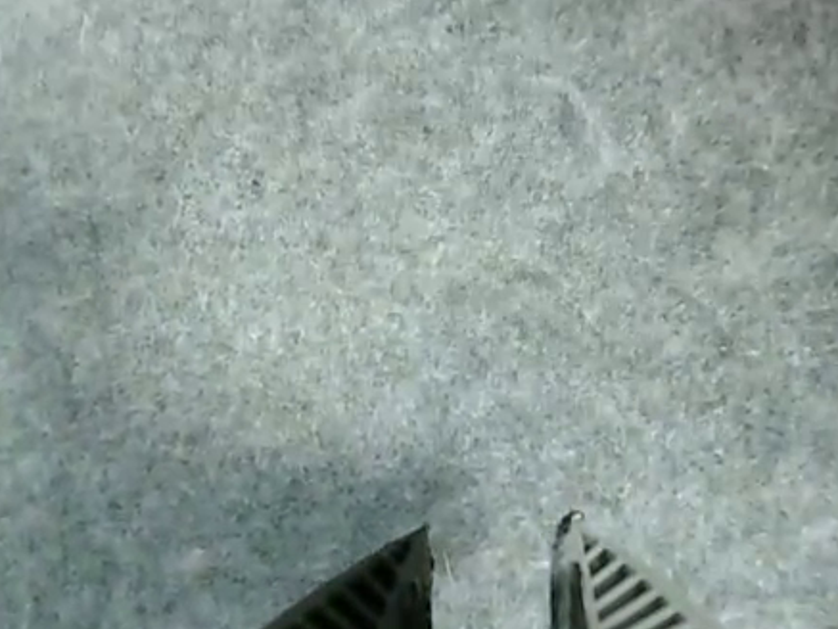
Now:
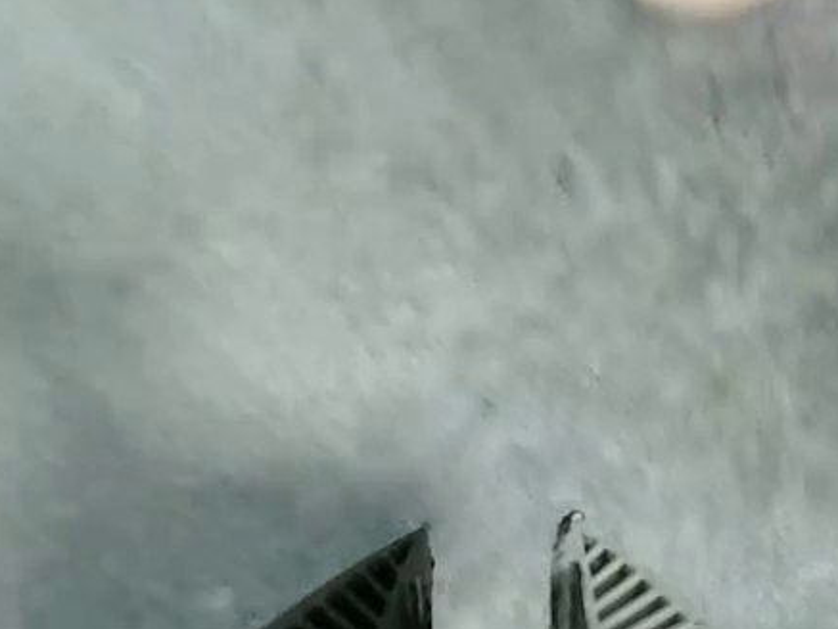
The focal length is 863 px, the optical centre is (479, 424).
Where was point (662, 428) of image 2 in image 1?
[666, 387]
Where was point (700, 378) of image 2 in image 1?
[707, 335]
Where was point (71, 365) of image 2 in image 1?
[38, 316]
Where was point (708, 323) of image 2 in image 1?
[716, 277]
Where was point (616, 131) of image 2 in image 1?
[623, 73]
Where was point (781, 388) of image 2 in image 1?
[790, 346]
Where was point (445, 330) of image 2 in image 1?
[440, 283]
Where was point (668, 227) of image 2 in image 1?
[676, 176]
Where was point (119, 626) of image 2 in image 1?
[93, 590]
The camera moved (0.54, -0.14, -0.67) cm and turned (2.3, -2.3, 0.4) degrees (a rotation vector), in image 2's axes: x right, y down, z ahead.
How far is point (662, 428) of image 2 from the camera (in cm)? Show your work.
Match in image 1: (666, 387)
Lens distortion: small
With the camera's turn undone = (666, 387) rotated by (-2.3, 2.3, -0.4) degrees = (702, 420)
Disparity in x = 702 - 662 = 40 px
Pixels from centre = 702 - 479 = 223 px
Depth = (focal length × move right - pixels from centre × move ahead) / disparity = (863 × 0.54 - 223 × (-0.67)) / 40 = (466.02 - (-149.41)) / 40 = 615.43 / 40 = 15.4 cm
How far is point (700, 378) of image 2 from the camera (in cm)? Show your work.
Match in image 1: (707, 335)
Lens distortion: small
With the camera's turn undone = (707, 335) rotated by (-2.3, 2.3, -0.4) degrees = (743, 367)
Disparity in x = 743 - 700 = 43 px
Pixels from centre = 743 - 479 = 264 px
Depth = (focal length × move right - pixels from centre × move ahead) / disparity = (863 × 0.54 - 264 × (-0.67)) / 43 = (466.02 - (-176.88)) / 43 = 642.9 / 43 = 15.0 cm
